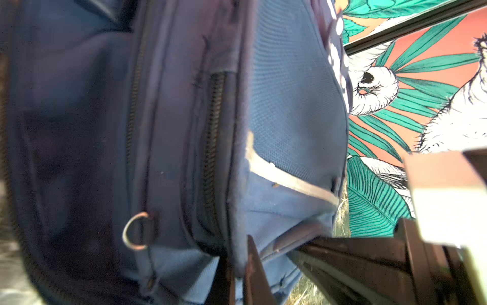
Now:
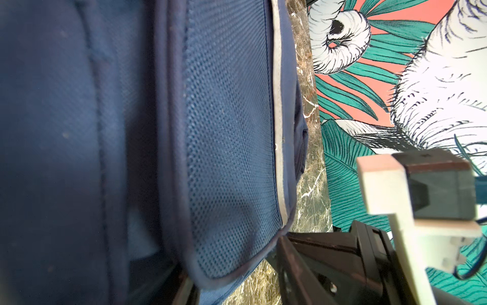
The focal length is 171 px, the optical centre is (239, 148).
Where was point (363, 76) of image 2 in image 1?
[390, 121]
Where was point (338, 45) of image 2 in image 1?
[368, 92]
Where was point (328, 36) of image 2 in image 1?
[359, 84]
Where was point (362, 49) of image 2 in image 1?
[390, 99]
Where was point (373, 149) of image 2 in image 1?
[396, 190]
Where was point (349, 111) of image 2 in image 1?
[374, 151]
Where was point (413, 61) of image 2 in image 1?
[438, 115]
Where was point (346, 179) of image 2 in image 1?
[367, 215]
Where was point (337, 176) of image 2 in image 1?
[358, 211]
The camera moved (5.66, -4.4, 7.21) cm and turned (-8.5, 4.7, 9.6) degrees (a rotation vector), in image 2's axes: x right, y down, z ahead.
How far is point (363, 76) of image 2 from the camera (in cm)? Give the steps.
Match in image 1: (390, 121)
Lens distortion: small
With the camera's turn undone = (390, 121) rotated by (8.5, -4.7, -9.6) degrees = (364, 73)
Parallax in y = 73 − 76 = -3 px, too small to triangulate
Depth ≈ 49.2 cm
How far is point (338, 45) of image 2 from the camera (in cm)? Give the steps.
Match in image 1: (368, 92)
Lens distortion: small, but non-square pixels can throw off triangulation
Depth ≈ 51.5 cm
